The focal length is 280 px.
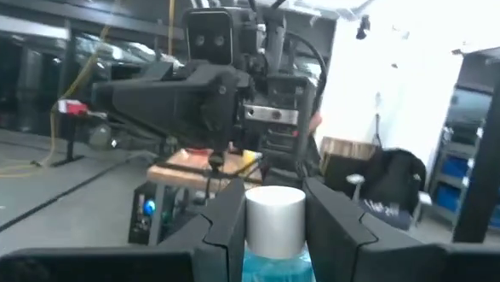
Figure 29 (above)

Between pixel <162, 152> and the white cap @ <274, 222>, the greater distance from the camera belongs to pixel <162, 152>.
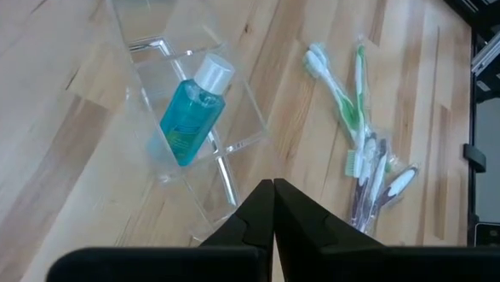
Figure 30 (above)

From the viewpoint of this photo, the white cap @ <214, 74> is 0.18 metres away.
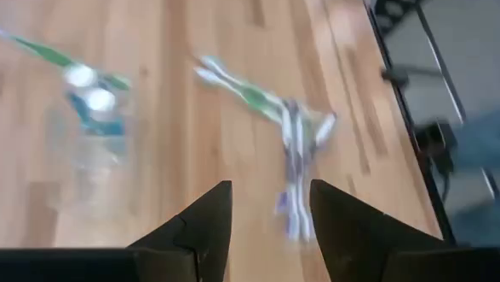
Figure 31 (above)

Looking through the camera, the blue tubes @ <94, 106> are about 0.33 metres away.
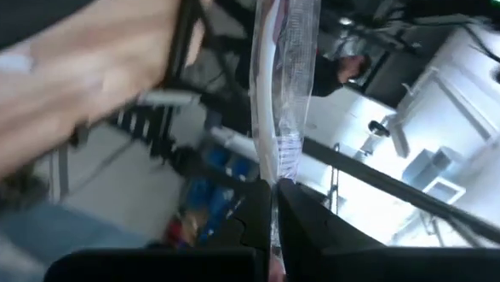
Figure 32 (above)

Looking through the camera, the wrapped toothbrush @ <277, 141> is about 0.12 metres away.
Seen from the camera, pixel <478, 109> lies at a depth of 2.85 metres.
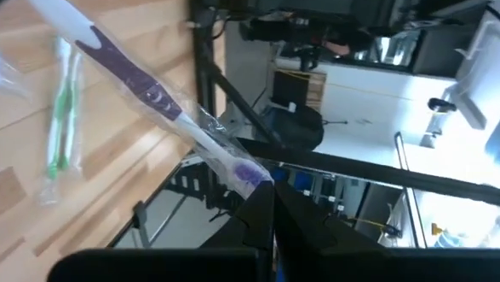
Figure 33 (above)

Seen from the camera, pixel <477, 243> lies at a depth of 2.81 metres.
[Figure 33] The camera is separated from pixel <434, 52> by 4.05 metres.
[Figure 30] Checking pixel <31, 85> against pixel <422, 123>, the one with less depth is pixel <31, 85>.
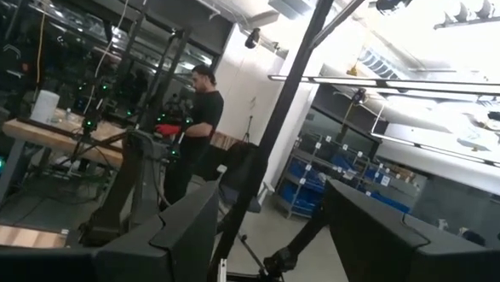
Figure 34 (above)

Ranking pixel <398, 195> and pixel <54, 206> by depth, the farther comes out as pixel <398, 195>.
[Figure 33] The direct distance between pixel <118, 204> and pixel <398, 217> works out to 5.44 metres.
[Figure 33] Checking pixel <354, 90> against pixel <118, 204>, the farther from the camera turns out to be pixel <354, 90>.
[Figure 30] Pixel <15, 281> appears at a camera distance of 0.18 metres.
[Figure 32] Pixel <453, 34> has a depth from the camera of 3.92 metres.
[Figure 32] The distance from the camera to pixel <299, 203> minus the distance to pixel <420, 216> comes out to -2.84 metres.
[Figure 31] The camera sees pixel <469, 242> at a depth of 0.41 metres.
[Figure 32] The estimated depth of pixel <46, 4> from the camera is 0.32 metres.
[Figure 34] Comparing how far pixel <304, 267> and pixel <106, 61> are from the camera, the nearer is pixel <304, 267>.
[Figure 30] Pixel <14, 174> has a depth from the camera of 0.19 metres.
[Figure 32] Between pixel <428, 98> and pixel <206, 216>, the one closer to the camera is pixel <428, 98>.
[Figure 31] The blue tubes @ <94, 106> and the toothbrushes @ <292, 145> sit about 0.25 metres from each other.
